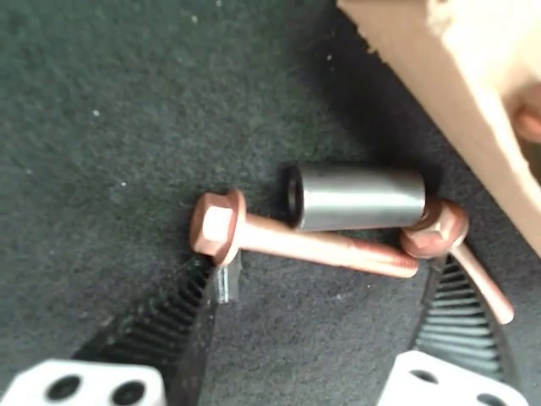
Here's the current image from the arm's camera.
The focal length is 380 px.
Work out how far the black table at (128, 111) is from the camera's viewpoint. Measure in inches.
4.1 in from the camera.
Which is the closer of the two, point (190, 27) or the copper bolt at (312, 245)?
Point (190, 27) is closer to the camera.
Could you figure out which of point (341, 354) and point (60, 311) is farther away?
Point (341, 354).
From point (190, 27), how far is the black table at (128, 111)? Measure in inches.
The distance is about 1.1 in.
